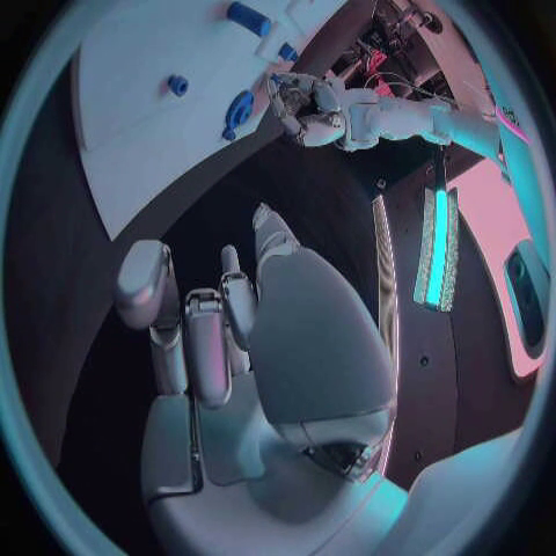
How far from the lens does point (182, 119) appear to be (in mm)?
129

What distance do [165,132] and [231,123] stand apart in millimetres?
130

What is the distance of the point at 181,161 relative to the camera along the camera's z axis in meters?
0.186

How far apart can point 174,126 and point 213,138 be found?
110 mm

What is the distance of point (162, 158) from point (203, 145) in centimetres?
8.7

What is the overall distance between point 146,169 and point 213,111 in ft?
0.375

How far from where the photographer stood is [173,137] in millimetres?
137

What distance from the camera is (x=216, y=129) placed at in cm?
20.4

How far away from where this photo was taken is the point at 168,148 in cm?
14.4

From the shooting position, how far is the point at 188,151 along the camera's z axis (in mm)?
184

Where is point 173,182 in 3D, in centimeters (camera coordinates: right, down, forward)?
(-16.2, -12.2, 20.2)

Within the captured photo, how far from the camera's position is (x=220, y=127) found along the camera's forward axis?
21.3cm

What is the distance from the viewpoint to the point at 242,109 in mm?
202

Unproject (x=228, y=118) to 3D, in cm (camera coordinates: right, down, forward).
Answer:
(-7.6, -21.1, 20.2)

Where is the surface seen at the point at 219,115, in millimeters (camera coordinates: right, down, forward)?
(-85, -201, 183)

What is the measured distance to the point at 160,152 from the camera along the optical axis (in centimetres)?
13.4
